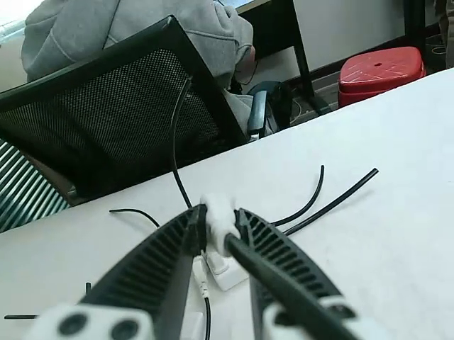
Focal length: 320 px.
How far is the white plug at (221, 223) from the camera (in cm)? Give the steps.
True span ≈ 1.2 cm
Edge pixels: (206, 226), (235, 222)
Span in the image = √((235 − 206)² + (226 − 222)²) = 29 px
Distance from the camera = focal length × true span / span in the image = 320 × 1.2 / 29 = 13.2 cm
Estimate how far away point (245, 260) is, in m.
0.10
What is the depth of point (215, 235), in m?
0.12
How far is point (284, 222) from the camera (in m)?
0.32
